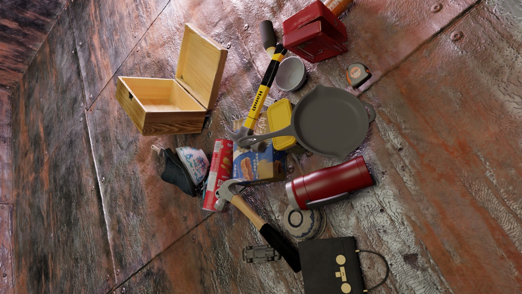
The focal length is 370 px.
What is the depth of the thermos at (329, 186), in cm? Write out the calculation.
Edge pixels: (288, 199), (369, 171)
Physical span across the line of sight ≈ 20.6 cm
Span in pixels = √((369 − 288)² + (199 − 171)²) = 86 px
Distance from the camera = focal length × physical span ÷ span in pixels = 370 × 20.6 ÷ 86 = 88.6 cm
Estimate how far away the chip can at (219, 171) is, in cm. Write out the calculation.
Edge pixels: (227, 139), (211, 211)
Physical span across the line of sight ≈ 23.8 cm
Span in pixels = √((227 − 211)² + (211 − 139)²) = 74 px
Distance from the camera = focal length × physical span ÷ span in pixels = 370 × 23.8 ÷ 74 = 119.0 cm
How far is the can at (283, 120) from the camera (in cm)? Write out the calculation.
Edge pixels: (282, 98), (298, 155)
Physical span across the line of sight ≈ 16.3 cm
Span in pixels = √((298 − 282)² + (155 − 98)²) = 59 px
Distance from the camera = focal length × physical span ÷ span in pixels = 370 × 16.3 ÷ 59 = 102.2 cm
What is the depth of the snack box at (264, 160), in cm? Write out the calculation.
Edge pixels: (261, 113), (261, 184)
Physical span across the line of sight ≈ 21.3 cm
Span in pixels = 184 − 113 = 71 px
Distance from the camera = focal length × physical span ÷ span in pixels = 370 × 21.3 ÷ 71 = 111.0 cm
